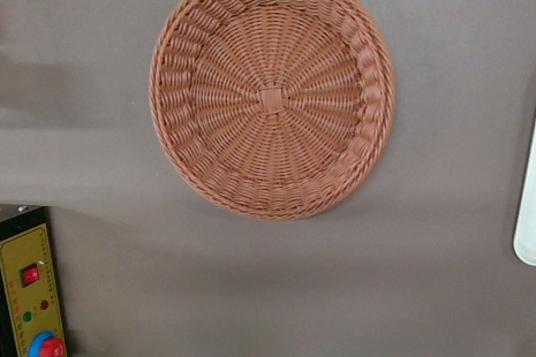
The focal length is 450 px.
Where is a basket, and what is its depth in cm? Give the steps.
Pixel: (271, 73)
Edge pixels: (150, 90), (393, 90)
Apparent span = 393 - 150 = 243 px
Real span ≈ 29.2 cm
Depth = focal length × real span / apparent span = 450 × 29.2 / 243 = 54.1 cm
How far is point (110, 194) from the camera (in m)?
0.635
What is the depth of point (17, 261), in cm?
58.8
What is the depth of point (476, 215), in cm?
59.6
